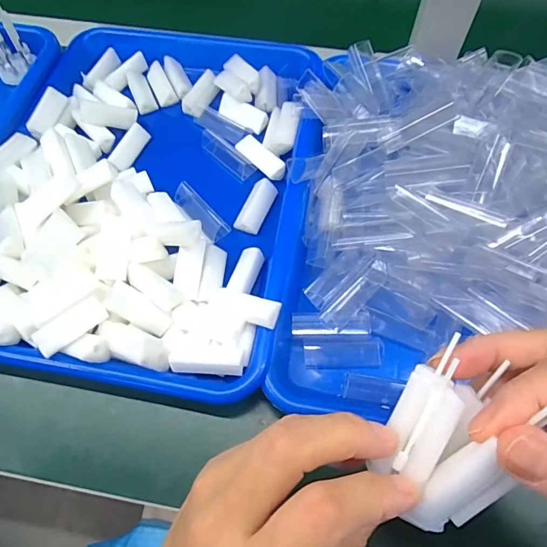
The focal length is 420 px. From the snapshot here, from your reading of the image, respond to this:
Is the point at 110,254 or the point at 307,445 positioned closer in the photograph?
the point at 307,445

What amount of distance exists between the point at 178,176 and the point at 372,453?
291 mm

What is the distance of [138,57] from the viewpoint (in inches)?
16.07

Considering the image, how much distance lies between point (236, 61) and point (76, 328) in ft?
0.93

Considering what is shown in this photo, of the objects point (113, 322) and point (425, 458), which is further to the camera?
point (113, 322)

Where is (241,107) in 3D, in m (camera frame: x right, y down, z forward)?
(-0.028, -0.150, 0.380)

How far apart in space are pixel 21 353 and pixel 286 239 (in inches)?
7.80

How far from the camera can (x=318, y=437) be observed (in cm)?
15.3

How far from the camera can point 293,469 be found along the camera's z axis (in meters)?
0.15

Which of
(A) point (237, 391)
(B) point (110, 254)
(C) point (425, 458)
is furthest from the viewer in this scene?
(B) point (110, 254)

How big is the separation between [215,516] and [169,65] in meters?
0.39

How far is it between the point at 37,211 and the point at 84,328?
10.7 cm

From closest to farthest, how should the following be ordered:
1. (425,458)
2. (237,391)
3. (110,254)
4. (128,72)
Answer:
1. (425,458)
2. (237,391)
3. (110,254)
4. (128,72)

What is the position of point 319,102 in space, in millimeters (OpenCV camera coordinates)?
(38, -143, 354)

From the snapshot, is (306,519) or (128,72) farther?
(128,72)

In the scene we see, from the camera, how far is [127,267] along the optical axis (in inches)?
11.82

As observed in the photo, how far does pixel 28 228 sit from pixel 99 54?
0.21 metres

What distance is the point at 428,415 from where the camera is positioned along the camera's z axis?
17.3 cm

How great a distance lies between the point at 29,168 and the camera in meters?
0.33

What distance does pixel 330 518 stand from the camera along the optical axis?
0.453ft

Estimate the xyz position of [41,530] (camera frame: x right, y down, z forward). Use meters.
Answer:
(-0.549, 0.608, 0.998)

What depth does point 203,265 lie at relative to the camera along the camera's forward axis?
307 mm

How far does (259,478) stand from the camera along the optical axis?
14.9cm
